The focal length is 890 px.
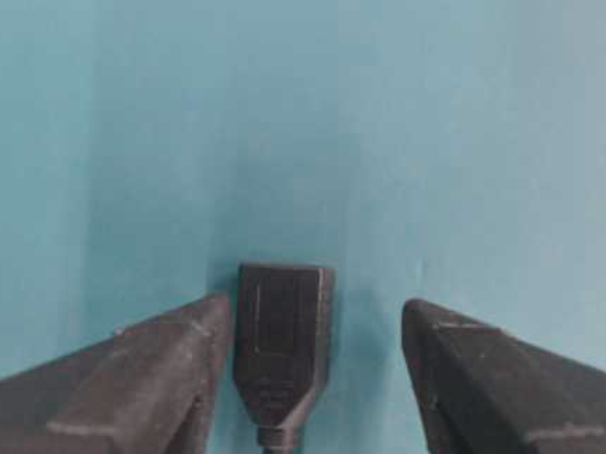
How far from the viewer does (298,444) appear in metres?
0.179

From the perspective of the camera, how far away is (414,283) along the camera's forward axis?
0.182 meters

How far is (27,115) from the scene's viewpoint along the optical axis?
184 millimetres

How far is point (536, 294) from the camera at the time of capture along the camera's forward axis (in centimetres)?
18.2

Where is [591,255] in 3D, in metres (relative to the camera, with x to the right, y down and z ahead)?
(0.058, 0.006, 0.182)

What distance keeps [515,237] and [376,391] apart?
4.2 cm

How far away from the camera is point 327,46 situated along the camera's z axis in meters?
0.184

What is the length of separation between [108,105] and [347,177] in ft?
0.168

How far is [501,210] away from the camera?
182 mm

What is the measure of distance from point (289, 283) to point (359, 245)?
0.019m

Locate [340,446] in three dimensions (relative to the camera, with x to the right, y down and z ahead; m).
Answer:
(0.008, 0.045, 0.181)

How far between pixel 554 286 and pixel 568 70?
0.044 m

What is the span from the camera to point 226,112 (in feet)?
0.601

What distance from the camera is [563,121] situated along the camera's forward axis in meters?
0.183

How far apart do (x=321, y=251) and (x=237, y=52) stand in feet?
0.145

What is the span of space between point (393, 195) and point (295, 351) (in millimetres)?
38

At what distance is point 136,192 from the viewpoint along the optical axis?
183 mm

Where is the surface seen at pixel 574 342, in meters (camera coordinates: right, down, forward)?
(0.055, 0.023, 0.182)
